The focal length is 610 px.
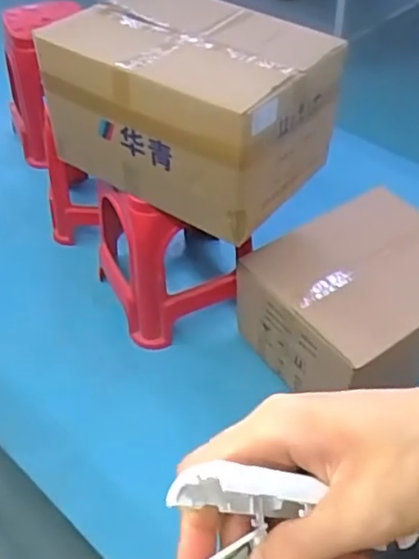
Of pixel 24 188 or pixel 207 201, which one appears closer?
pixel 207 201

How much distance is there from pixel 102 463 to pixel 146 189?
63.1 cm

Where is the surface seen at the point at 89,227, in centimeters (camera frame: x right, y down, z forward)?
(-33.5, -14.7, 173.3)

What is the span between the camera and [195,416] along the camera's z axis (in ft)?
4.886

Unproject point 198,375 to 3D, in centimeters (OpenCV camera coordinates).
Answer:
(-2.5, 23.8, 154.3)

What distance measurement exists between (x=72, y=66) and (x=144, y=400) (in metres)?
0.776

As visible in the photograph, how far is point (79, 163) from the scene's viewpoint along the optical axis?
1345mm

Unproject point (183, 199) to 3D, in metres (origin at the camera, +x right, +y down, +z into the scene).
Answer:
(-0.051, -0.157, 1.198)

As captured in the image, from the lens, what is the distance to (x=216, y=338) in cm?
158.5

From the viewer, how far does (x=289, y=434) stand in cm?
23.3

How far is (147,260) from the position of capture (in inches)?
55.57

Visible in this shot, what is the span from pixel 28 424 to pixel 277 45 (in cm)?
97.7

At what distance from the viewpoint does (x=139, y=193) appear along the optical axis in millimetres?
1269

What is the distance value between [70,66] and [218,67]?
288mm

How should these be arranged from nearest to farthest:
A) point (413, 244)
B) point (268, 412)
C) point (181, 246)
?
point (268, 412) → point (413, 244) → point (181, 246)

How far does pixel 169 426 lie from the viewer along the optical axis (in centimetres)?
147.8

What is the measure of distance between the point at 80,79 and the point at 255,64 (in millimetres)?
339

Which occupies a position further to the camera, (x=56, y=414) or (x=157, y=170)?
(x=56, y=414)

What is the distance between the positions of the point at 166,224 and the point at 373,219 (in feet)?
1.574

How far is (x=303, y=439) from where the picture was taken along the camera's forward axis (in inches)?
9.12

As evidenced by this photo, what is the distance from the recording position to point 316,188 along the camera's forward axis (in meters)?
1.972

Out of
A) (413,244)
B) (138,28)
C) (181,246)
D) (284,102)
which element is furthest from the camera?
(181,246)

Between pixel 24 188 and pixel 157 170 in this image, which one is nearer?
pixel 157 170
